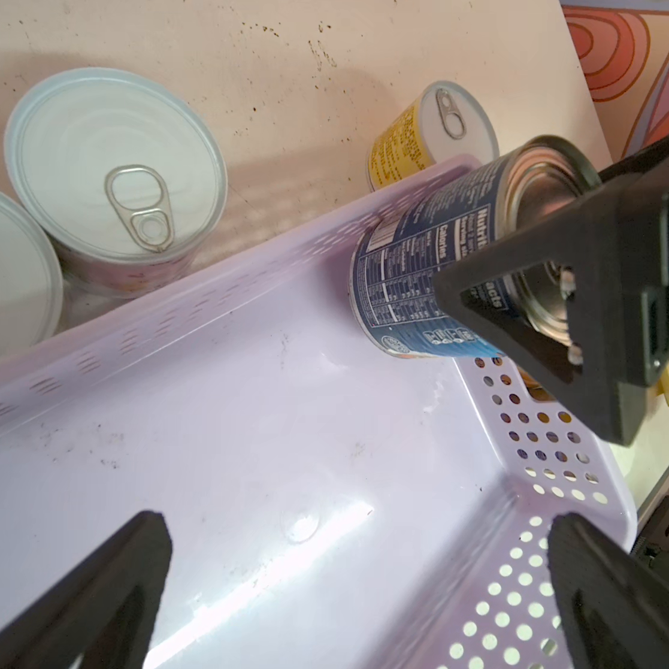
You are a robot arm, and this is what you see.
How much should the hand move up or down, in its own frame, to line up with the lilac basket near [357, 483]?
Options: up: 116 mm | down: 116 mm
down: 116 mm
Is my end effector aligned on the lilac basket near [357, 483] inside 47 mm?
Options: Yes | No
No
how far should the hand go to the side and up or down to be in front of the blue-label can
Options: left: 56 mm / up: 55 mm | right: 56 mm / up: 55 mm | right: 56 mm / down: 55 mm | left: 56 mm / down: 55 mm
right: 56 mm / up: 55 mm
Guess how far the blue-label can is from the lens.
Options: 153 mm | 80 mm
153 mm
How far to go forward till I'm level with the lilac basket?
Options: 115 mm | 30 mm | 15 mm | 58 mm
115 mm
